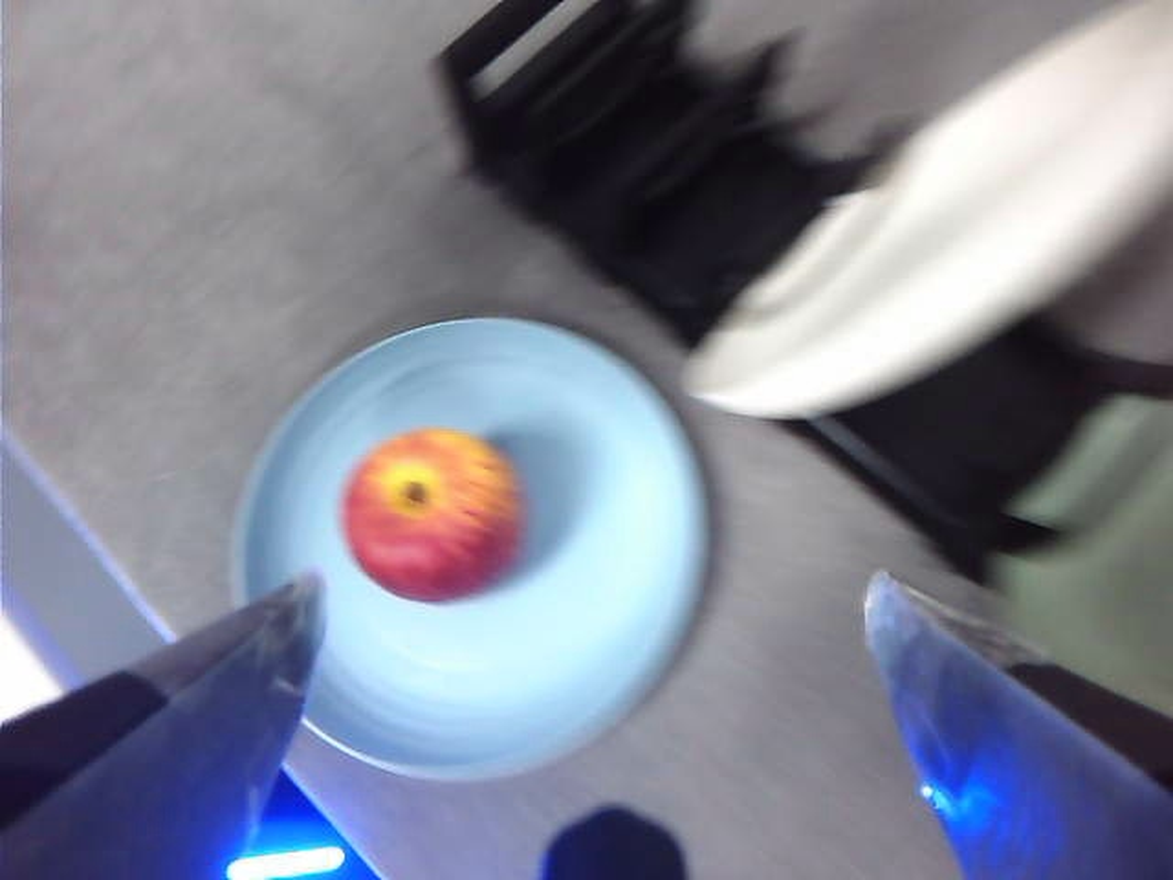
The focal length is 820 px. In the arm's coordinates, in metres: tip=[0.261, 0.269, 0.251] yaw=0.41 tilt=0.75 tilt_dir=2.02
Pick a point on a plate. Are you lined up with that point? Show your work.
Plate: pixel (589, 550)
Going straight down, the gripper lands at: (613, 697)
Error right in the picture ≈ -0.012 m
Error up in the picture ≈ 0.063 m
Picture right, in the arm's axes = (cos(yaw), sin(yaw)) = (cos(0.41), sin(0.41)) = (0.917, 0.399)
Picture up, in the arm's axes = (-sin(yaw), cos(yaw)) = (-0.399, 0.917)
Move = error right · picture right + error up · picture up = -0.012 · (0.917, 0.399) + 0.063 · (-0.399, 0.917) = (-0.036, 0.053) m
Target = tip + move = (0.261, 0.269) + (-0.036, 0.053) = (0.225, 0.322) m
Distance to move = √((-0.036)² + 0.053²) = 0.064 m
Lined up (within 0.02 m)? 0.064 ≥ 0.02, so no
